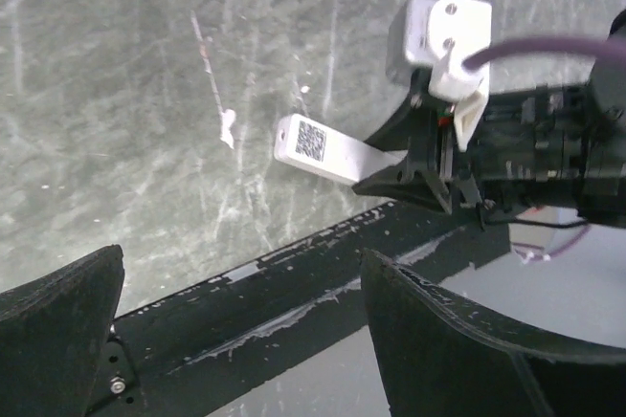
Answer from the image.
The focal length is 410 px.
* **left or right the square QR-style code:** right
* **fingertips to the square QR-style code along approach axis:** 15.6 centimeters
